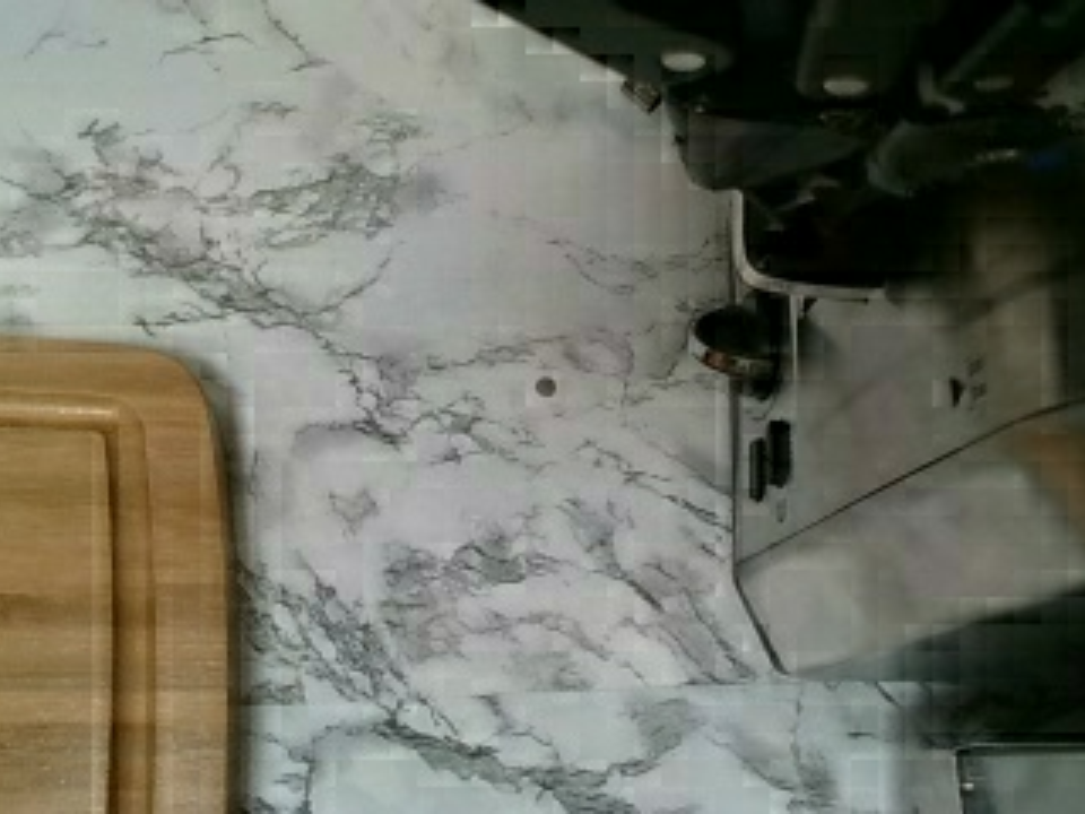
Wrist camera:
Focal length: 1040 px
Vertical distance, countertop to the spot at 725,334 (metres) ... 0.06
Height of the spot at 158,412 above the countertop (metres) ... 0.02
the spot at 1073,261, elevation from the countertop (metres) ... 0.16
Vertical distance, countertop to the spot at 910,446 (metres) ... 0.12
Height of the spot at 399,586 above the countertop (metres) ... 0.00
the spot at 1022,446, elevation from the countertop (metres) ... 0.15
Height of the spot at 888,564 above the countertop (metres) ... 0.10
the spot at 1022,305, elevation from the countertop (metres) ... 0.16
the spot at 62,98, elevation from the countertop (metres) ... 0.00
